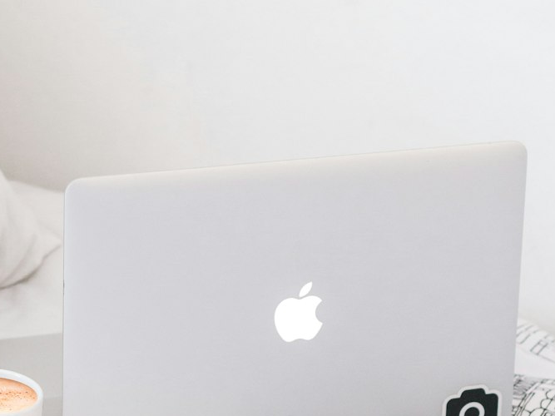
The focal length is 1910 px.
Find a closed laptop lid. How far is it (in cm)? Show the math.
Pixel: (287, 311)
Endpoints: (66, 356), (519, 263)
Size in pixels = sqrt((519 - 66)**2 + (356 - 263)**2) = 462 px
Real size ~ 35.8 cm
Distance = focal length * real size / size in pixels = 1910 * 35.8 / 462 = 148.0 cm
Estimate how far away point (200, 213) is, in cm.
144.3
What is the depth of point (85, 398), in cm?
143.4
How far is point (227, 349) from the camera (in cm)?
146.5
